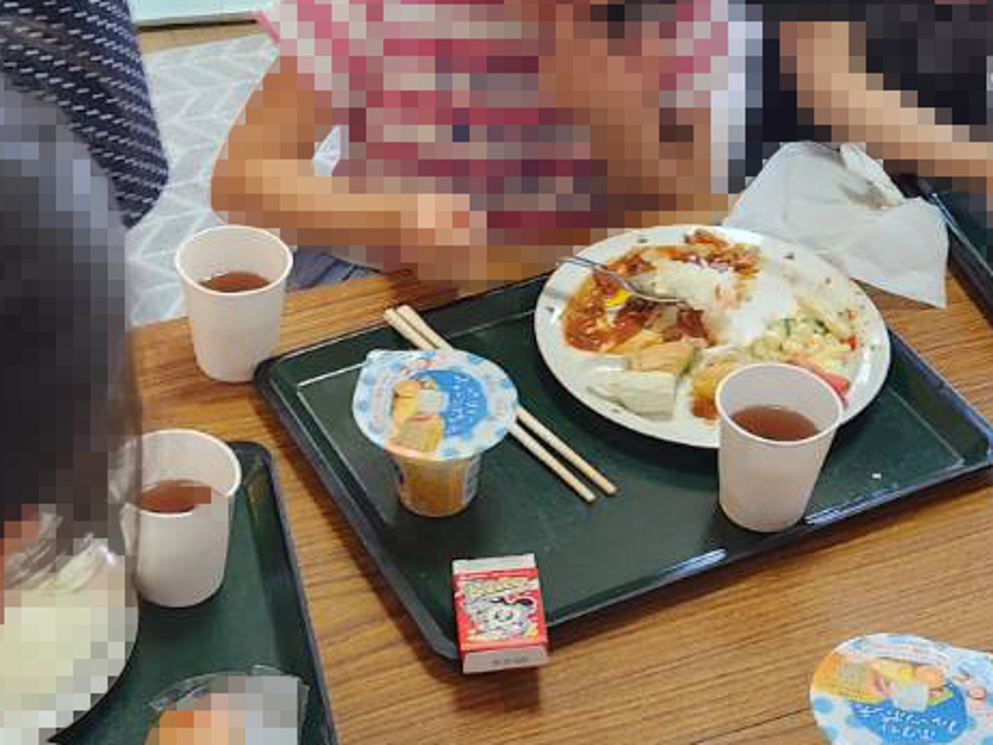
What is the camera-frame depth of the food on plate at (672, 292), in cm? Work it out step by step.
Edges: (570, 296), (751, 282)
Actual size across the line of sight ~ 14.9 cm
Apparent size = sqrt((751 - 570)**2 + (296 - 282)**2) = 182 px
Focal length ~ 1530 px
Depth = focal length * actual size / apparent size = 1530 * 14.9 / 182 = 125.3 cm
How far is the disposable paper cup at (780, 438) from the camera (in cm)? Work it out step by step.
Edges: (776, 363), (776, 533)
Actual size across the line of sight ~ 11.9 cm
Apparent size = 533 - 363 = 170 px
Depth = focal length * actual size / apparent size = 1530 * 11.9 / 170 = 107.1 cm
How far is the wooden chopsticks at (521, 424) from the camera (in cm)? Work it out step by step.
Edges: (387, 309), (600, 494)
Actual size across the line of sight ~ 21.0 cm
Apparent size = sqrt((600 - 387)**2 + (494 - 309)**2) = 282 px
Depth = focal length * actual size / apparent size = 1530 * 21.0 / 282 = 113.9 cm
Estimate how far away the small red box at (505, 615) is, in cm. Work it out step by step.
Edges: (501, 557), (501, 672)
Actual size across the line of sight ~ 7.5 cm
Apparent size = 672 - 557 = 115 px
Depth = focal length * actual size / apparent size = 1530 * 7.5 / 115 = 99.8 cm
